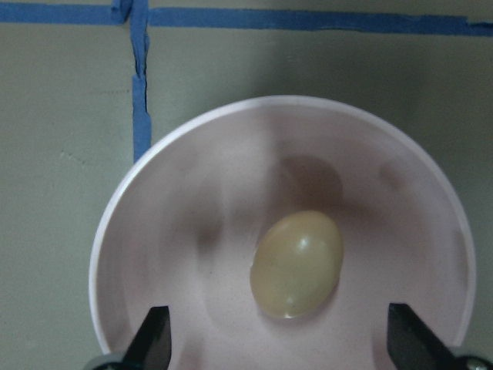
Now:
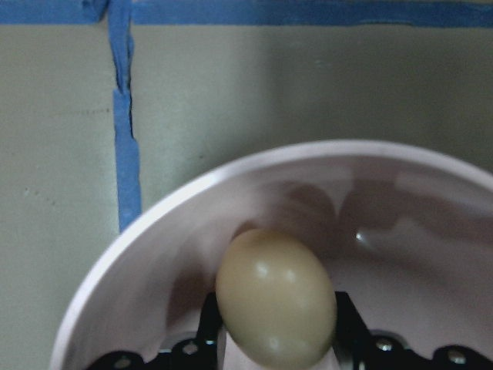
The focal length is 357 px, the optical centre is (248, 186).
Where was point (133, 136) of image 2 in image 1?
[147, 111]
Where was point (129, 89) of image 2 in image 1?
[144, 75]
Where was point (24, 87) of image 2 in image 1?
[64, 72]
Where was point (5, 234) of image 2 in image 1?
[44, 187]
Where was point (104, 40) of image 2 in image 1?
[126, 37]
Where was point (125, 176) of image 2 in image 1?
[140, 143]
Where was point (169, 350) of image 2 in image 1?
on the gripper
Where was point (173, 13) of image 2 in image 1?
[180, 18]
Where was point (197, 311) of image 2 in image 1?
[194, 249]
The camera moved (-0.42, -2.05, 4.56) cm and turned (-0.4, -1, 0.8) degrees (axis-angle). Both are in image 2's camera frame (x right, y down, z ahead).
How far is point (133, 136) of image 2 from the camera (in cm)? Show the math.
Same point in image 1: (147, 111)
Lens distortion: small
With the camera's turn undone = (147, 111) rotated by (0.4, 1, -0.8) degrees = (153, 110)
Shift in y = 110 − 136 = -26 px
Pixels from centre = 110 − 186 = -76 px
Depth = (focal length × move down − pixels from centre × move ahead) ÷ shift = (357 × (-2.05) − (-76) × 4.56) ÷ (-26) = (-731.85 − (-346.56)) ÷ (-26) = -385.29 ÷ (-26) = 14.8 cm
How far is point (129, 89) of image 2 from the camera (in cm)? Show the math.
Same point in image 1: (144, 75)
Lens distortion: small
With the camera's turn undone = (144, 75) rotated by (0.4, 1, -0.8) degrees = (149, 74)
Shift in x = 149 − 129 = 20 px
Pixels from centre = 149 − 248 = -99 px
Depth = (focal length × move right − pixels from centre × move ahead) ÷ shift = (357 × (-0.42) − (-99) × 4.56) ÷ 20 = (-149.94 − (-451.44)) ÷ 20 = 301.5 ÷ 20 = 15.1 cm
